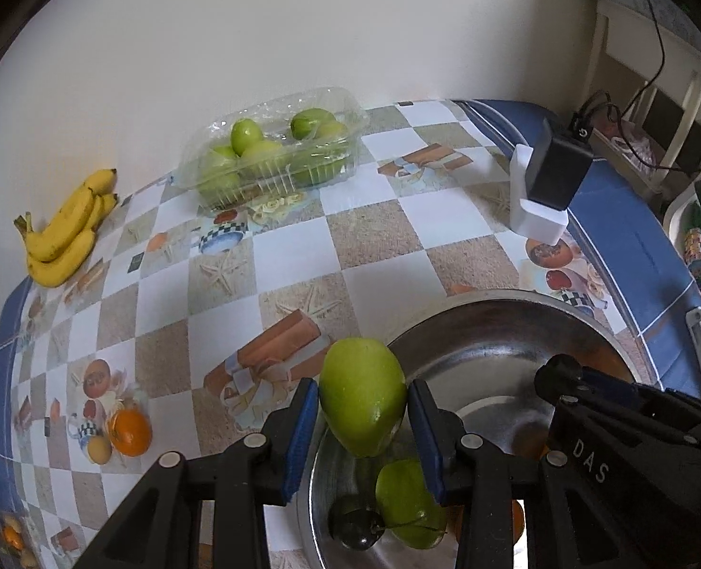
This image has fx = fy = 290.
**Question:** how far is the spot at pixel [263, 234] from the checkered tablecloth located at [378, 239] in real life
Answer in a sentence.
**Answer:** It comes to 10.1 cm.

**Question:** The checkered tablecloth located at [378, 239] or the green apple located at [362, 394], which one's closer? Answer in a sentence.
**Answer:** The green apple is closest.

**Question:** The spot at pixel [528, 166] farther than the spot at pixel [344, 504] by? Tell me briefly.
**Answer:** Around 7.6 cm, I think.

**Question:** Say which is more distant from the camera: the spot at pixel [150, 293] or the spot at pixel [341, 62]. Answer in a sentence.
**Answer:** That's the spot at pixel [341, 62].

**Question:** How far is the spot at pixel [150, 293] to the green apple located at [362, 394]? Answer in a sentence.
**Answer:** The distance is about 23.6 cm.

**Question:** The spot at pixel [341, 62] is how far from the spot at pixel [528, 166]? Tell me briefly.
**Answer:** Just about 26.1 cm.

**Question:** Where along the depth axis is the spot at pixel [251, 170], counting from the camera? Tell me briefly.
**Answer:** 23.6 cm, roughly.

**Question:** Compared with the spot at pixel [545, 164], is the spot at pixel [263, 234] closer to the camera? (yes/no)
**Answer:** no

